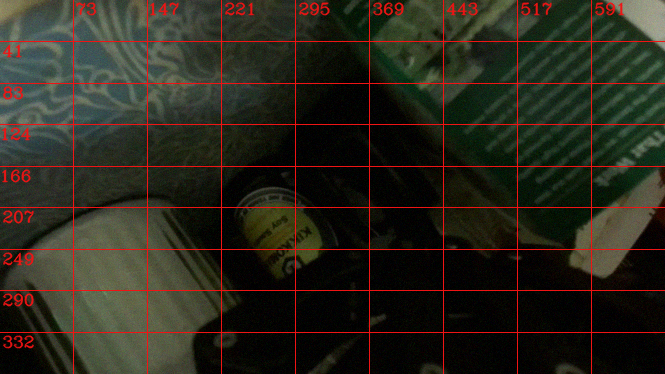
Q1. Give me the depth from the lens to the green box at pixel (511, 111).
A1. 11.4 centimetres

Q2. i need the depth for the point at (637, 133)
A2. 10.5 centimetres

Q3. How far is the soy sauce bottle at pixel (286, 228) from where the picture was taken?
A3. 19.0 centimetres

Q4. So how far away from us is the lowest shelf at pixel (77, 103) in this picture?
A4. 10.0 centimetres

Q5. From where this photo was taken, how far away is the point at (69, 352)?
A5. 12.7 centimetres

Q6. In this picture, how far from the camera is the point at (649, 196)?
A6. 17.5 centimetres

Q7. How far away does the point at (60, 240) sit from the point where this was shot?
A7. 13.1 centimetres

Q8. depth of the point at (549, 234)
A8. 11.1 centimetres

